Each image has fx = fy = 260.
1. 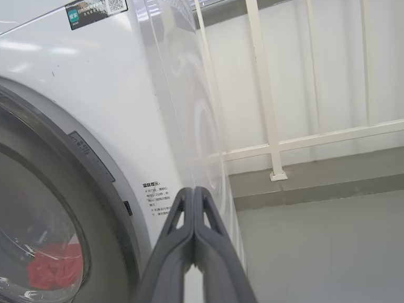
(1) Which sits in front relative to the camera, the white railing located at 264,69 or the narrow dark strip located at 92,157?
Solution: the narrow dark strip
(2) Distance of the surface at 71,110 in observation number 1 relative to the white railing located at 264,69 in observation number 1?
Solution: 0.82 m
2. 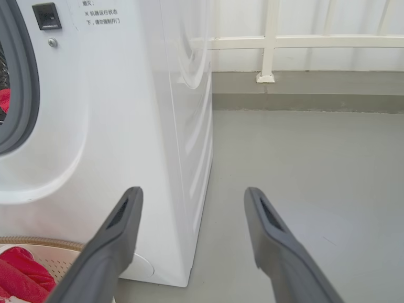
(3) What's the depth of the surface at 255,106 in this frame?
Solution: 0.97 m
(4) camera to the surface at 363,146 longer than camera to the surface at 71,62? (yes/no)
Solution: yes
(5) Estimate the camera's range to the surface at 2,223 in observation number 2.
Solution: 0.39 m
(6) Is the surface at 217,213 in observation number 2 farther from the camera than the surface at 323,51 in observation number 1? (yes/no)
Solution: no
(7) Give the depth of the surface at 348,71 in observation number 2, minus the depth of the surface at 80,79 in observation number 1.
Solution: 0.81 m
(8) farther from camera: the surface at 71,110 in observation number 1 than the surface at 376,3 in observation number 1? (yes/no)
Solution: no
